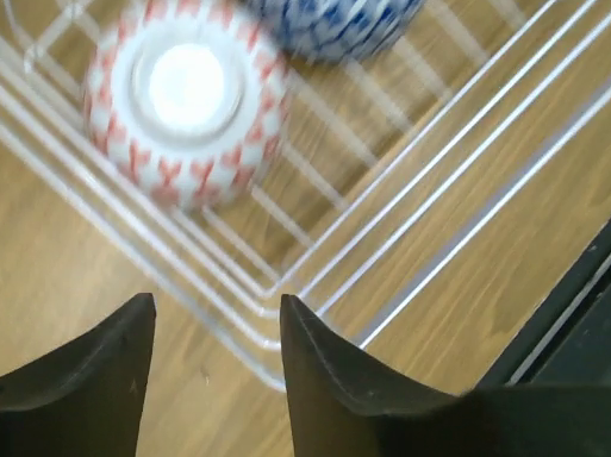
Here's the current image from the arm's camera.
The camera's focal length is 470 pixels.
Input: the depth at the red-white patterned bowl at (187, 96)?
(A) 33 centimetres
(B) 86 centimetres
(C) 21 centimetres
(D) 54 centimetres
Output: (C)
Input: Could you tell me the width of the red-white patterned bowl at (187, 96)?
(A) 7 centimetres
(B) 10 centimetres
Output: (B)
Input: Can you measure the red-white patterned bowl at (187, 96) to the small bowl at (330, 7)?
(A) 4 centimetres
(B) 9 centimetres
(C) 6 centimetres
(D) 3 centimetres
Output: (B)
